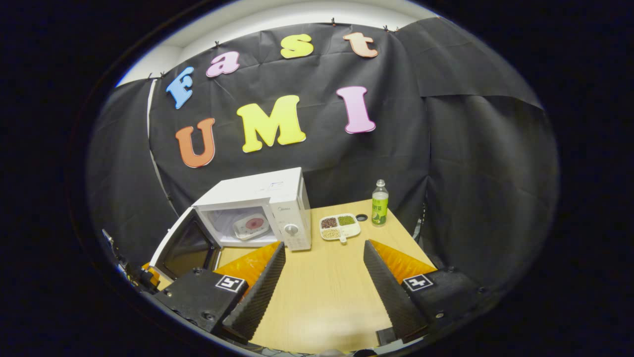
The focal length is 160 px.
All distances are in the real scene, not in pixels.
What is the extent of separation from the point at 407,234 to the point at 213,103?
114.2 centimetres

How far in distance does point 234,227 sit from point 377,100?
1041mm

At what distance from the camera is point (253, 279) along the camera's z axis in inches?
2.89

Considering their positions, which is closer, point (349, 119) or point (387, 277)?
point (387, 277)

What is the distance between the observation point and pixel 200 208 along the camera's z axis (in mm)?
464

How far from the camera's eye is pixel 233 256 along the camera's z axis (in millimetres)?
510

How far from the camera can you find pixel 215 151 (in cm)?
67.6

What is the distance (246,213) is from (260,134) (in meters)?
0.456

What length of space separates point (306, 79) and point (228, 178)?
0.750 m

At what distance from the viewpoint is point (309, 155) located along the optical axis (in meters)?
0.837

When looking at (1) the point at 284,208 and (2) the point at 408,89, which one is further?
(2) the point at 408,89

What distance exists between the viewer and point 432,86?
0.552 metres

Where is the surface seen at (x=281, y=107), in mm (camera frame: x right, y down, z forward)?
(-205, -445, 726)

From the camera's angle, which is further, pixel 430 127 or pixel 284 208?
pixel 430 127

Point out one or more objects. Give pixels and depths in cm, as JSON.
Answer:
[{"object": "divided food tray", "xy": [340, 227], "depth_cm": 62.2}, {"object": "black cap", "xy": [361, 217], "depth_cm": 68.0}, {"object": "green-labelled bottle", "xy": [379, 203], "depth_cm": 55.5}, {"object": "wooden table", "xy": [322, 292], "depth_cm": 34.4}, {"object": "white microwave", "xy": [257, 198], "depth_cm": 46.2}]

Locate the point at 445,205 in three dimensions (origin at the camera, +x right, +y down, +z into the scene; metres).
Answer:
(0.780, 0.166, 0.742)

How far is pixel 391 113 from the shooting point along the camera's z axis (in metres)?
0.761

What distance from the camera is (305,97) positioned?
731 millimetres
